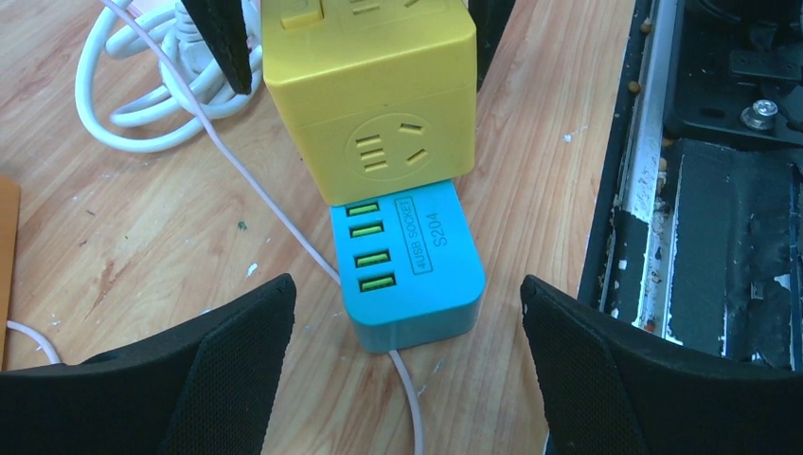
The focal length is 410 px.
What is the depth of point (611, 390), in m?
0.081
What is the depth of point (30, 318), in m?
0.184
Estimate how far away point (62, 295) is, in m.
0.189
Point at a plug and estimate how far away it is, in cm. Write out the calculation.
Pixel: (411, 269)
Opposite edges: (392, 193), (426, 342)
Size in the image = √((426 − 392)² + (342 − 193)²) = 153 px
Real size ≈ 5.7 cm
Distance from the camera = focal length × real size / size in the image = 410 × 5.7 / 153 = 15.3 cm
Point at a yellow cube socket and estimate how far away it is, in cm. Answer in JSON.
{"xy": [369, 61], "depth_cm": 10.6}
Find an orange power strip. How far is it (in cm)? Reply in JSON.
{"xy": [9, 189], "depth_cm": 21.9}
